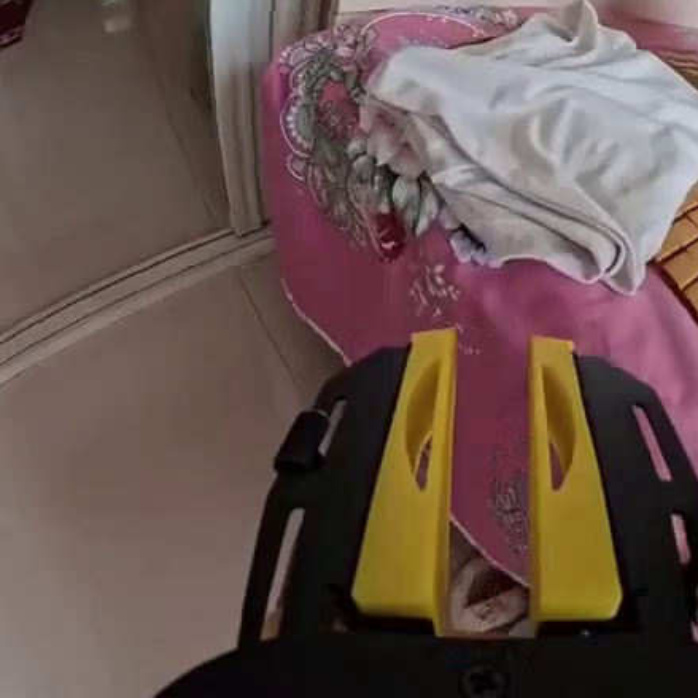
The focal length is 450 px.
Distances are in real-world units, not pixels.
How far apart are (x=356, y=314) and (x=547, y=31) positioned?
1.209ft

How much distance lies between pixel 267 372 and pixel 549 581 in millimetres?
835

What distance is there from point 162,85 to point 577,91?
130.0 cm

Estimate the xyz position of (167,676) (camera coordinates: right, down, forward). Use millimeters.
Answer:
(-349, 533, 637)

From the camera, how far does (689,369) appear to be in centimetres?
23.3

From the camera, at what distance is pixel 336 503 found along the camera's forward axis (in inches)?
3.12

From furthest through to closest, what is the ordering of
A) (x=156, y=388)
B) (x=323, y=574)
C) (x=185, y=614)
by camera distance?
1. (x=156, y=388)
2. (x=185, y=614)
3. (x=323, y=574)

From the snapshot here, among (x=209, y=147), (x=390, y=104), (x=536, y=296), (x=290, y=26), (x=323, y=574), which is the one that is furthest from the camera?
(x=209, y=147)

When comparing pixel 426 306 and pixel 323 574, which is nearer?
pixel 323 574

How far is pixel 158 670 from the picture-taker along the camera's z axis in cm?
64.1

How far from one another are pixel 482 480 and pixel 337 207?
0.935 feet

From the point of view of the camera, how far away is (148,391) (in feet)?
2.80

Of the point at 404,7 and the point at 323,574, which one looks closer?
the point at 323,574

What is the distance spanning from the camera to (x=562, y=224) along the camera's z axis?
257 mm

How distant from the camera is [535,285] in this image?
26.8cm

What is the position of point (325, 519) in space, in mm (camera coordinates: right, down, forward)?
(-5, 30, 78)

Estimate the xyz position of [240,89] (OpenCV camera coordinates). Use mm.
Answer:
(-190, -385, 632)

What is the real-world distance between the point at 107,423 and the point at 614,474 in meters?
0.93

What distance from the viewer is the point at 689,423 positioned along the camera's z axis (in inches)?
8.59

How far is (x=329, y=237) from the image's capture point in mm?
470

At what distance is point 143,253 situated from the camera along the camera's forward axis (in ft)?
3.15

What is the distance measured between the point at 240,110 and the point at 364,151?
0.43 m

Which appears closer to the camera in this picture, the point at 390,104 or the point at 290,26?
the point at 390,104
